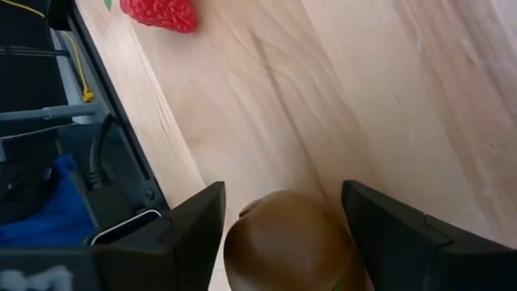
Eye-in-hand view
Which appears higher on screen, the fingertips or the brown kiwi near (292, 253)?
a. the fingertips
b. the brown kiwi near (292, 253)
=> a.
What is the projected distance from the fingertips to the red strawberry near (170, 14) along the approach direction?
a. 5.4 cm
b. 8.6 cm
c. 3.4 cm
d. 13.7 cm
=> c.
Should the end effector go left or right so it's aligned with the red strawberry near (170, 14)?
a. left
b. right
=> a.
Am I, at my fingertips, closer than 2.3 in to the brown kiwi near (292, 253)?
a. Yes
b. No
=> a.
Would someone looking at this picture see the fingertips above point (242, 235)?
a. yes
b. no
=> a.
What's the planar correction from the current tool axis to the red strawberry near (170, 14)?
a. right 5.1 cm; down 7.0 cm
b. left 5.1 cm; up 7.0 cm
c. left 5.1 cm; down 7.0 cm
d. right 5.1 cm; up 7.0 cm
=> b.
